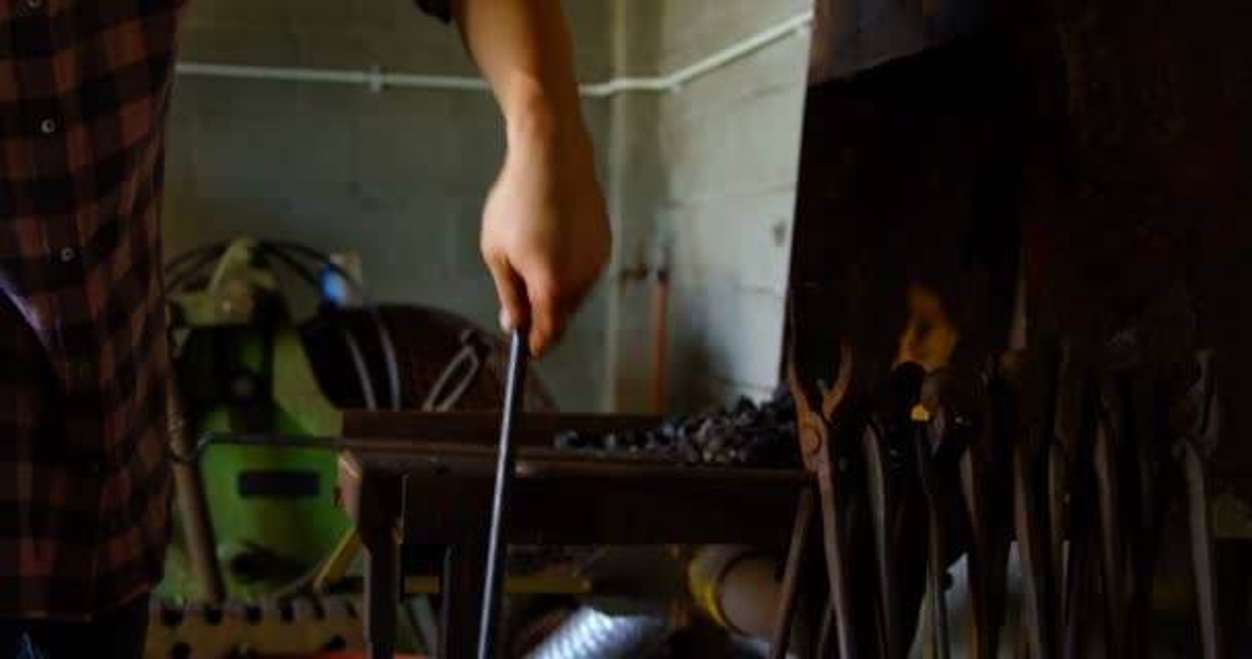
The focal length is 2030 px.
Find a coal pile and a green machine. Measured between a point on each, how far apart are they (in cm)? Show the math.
Coal pile: pixel (705, 437), depth: about 270.1 cm
Green machine: pixel (289, 404), depth: about 395.0 cm
Difference in the image plane: about 76.1 cm
Depth difference = 395.0 - 270.1 = 124.9 cm
Distance = sqrt(difference in the image plane^2 + depth difference^2) = sqrt(76.1^2 + 124.9^2) = 146.3 cm
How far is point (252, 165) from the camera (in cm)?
465.0
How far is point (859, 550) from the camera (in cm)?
221.5
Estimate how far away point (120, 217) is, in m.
2.061
